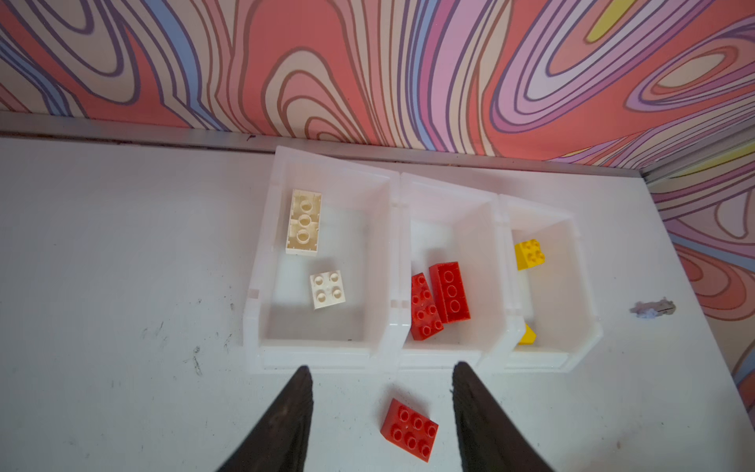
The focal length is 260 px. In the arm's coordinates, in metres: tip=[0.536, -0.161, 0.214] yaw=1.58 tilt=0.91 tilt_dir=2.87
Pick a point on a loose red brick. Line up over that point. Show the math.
Loose red brick: at (409, 429)
Where the gripper would land: (320, 362)
Error right in the picture ≈ 0.094 m
Error up in the picture ≈ -0.059 m
Picture right, in the arm's axes = (cos(yaw), sin(yaw)) = (cos(1.58), sin(1.58)) = (-0.009, 1.000)
Picture up, in the arm's axes = (-sin(yaw), cos(yaw)) = (-1.000, -0.009)
Move = error right × picture right + error up × picture up = 0.094 × (-0.009, 1.000) + (-0.059) × (-1.000, -0.009) = (0.058, 0.095) m
Target = tip + move = (0.536, -0.161) + (0.058, 0.095) = (0.594, -0.066) m
Length of the move = √(0.058² + 0.095²) = 0.111 m
Already lined up (within 0.02 m)? 0.111 ≥ 0.02, so no
